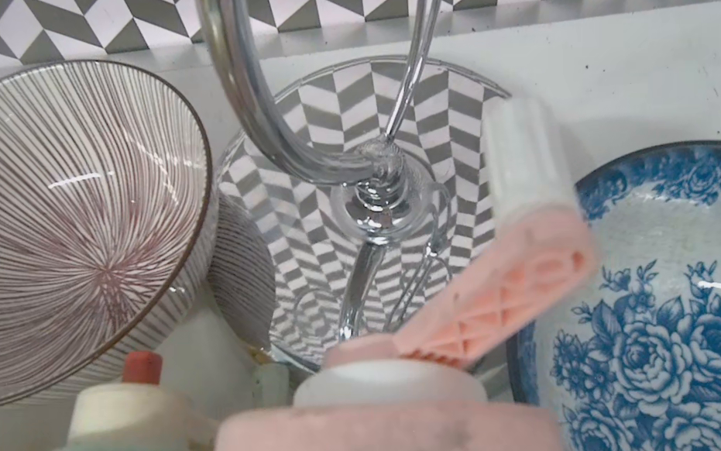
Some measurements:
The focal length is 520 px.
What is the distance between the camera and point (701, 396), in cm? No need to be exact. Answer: 17
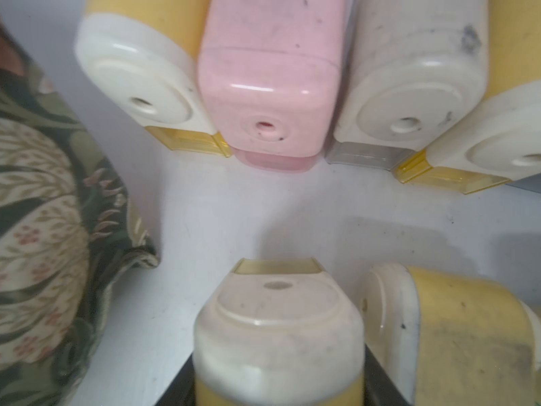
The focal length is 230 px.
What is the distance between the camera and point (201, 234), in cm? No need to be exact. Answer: 15
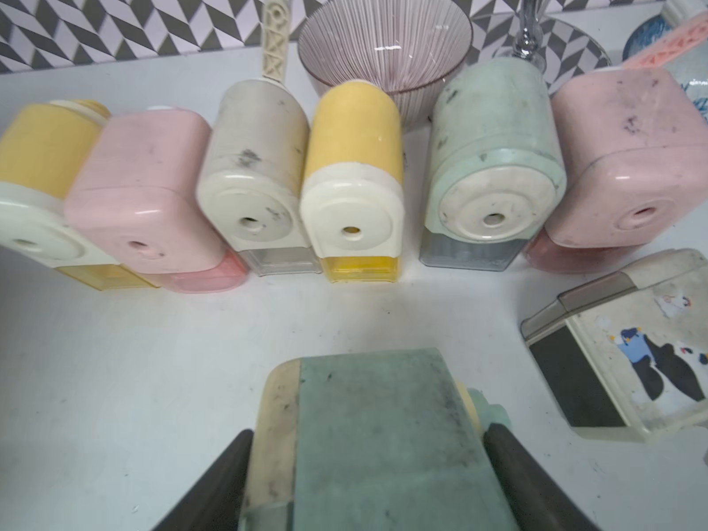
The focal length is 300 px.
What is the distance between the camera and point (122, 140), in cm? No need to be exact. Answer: 14
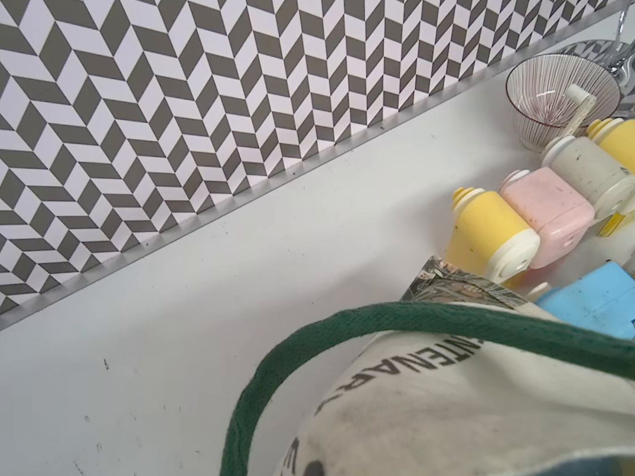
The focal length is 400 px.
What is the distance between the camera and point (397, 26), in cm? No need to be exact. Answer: 49
